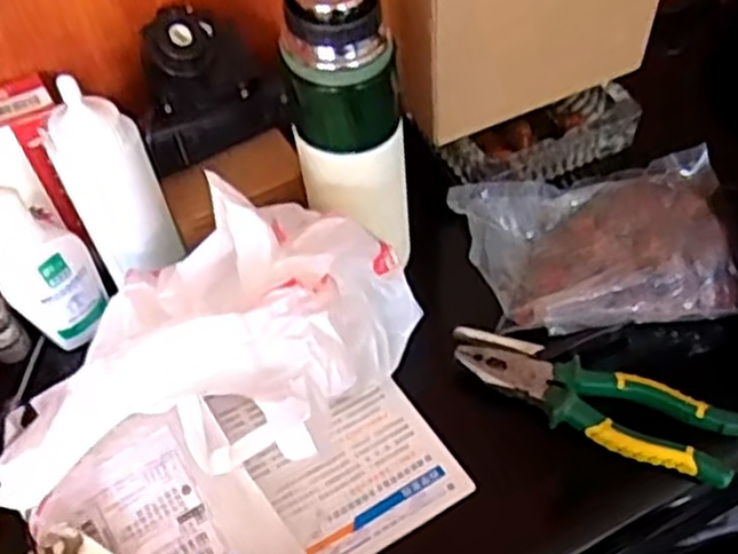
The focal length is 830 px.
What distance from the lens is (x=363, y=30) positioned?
1.570 ft

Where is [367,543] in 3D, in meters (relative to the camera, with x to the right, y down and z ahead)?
(0.000, 0.162, 0.486)

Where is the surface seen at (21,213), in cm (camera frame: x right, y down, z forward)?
(-19.8, -3.0, 53.6)

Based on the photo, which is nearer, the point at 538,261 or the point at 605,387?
the point at 605,387

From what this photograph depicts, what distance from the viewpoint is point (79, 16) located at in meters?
0.582

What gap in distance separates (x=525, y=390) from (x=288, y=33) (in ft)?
0.809

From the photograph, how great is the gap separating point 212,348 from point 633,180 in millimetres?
355

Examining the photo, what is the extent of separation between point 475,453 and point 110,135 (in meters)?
0.520

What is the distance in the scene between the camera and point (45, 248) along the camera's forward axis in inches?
21.61

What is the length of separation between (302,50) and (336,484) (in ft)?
0.814

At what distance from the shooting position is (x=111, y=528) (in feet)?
1.626

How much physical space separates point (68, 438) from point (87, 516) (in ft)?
0.344

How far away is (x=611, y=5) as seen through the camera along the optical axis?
2.023 feet

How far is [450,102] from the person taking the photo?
0.602 metres

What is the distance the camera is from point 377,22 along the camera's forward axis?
48.3 centimetres

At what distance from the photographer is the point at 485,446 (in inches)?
34.52

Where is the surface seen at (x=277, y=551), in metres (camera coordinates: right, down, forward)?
(-0.052, 0.159, 0.468)

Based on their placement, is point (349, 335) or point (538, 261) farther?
point (538, 261)

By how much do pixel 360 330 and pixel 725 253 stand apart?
26.6 cm

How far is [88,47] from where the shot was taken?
59.5 centimetres
